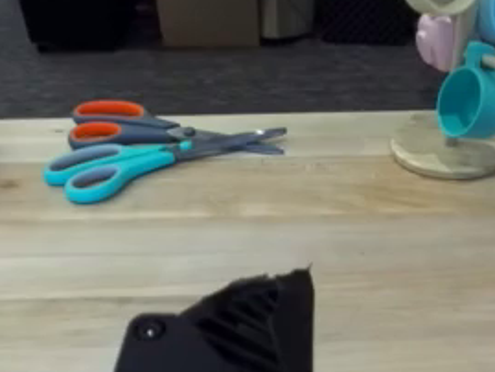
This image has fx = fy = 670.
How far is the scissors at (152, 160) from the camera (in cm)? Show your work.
Real span ~ 21.1 cm
Endpoints: (49, 184), (287, 131)
Span in pixels = sqrt((287 - 49)**2 + (184 - 131)**2) = 244 px
Distance = focal length * real span / span in pixels = 670 * 21.1 / 244 = 57.9 cm
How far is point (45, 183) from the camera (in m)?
0.567
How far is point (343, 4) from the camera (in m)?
3.150
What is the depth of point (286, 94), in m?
2.771
